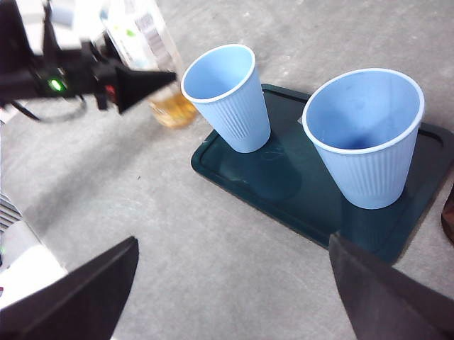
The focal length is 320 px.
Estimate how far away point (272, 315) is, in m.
0.286
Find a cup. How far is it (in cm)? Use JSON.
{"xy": [362, 118], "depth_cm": 28.9}
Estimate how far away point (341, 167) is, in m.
0.244
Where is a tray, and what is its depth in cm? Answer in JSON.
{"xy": [282, 178], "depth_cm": 35.7}
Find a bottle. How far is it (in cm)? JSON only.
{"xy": [135, 24], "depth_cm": 34.7}
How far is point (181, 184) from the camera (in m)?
0.418
